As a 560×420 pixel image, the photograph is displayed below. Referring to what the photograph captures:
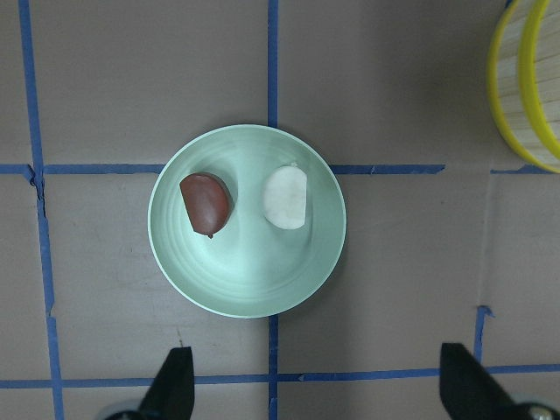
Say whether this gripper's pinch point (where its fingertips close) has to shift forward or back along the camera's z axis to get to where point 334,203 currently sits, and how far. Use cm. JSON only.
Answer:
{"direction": "forward", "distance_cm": 26.1}

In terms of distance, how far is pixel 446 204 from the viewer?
0.448 metres

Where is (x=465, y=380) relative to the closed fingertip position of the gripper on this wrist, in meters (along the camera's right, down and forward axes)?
(0.044, -0.005, -0.035)

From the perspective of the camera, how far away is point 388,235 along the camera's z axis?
1.475 feet

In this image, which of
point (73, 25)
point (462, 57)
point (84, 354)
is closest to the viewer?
point (73, 25)

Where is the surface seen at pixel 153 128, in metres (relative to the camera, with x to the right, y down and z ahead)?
(-0.132, -0.086, 0.416)

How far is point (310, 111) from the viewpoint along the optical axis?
42.3 cm

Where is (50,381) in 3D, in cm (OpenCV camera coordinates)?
(-26.0, 19.1, 45.2)

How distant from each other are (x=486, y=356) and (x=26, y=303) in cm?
52.5

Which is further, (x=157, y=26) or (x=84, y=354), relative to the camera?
(x=84, y=354)

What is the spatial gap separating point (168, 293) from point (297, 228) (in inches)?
6.22

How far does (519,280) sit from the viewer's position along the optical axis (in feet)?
1.534

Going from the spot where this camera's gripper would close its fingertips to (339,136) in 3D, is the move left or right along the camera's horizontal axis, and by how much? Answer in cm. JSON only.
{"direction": "right", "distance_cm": 4.8}

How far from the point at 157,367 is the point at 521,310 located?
0.425 metres

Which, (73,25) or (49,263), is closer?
(73,25)

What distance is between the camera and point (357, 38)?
0.413 metres

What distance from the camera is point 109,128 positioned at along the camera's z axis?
41.3cm

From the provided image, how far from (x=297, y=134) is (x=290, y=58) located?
76mm

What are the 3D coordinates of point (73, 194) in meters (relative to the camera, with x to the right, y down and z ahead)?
(-0.217, -0.018, 0.422)

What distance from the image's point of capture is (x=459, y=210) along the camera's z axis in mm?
450

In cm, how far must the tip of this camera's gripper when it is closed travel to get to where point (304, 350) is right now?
32.2

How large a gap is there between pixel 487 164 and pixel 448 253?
10.7cm

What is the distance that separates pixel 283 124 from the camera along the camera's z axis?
16.70 inches

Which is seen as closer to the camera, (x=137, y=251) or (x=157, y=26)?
(x=157, y=26)

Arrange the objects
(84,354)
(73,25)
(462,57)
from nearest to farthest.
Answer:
1. (73,25)
2. (462,57)
3. (84,354)

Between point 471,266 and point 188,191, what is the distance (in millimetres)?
323

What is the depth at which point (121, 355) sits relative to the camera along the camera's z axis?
0.453 metres
